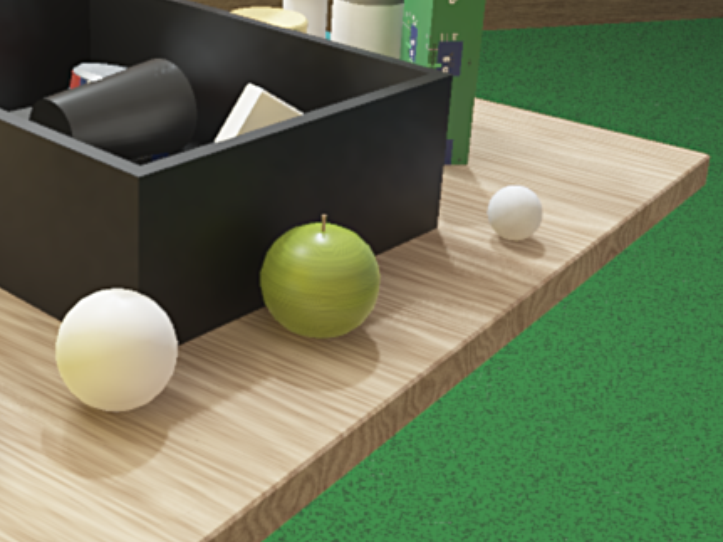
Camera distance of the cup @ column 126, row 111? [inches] 36.6 inches
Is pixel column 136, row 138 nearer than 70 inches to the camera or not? yes
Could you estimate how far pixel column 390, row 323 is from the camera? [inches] 33.2 inches
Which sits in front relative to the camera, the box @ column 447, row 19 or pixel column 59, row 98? pixel column 59, row 98
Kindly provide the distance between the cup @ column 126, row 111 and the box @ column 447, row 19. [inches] 11.0 inches
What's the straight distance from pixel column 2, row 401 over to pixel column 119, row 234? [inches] 4.5 inches
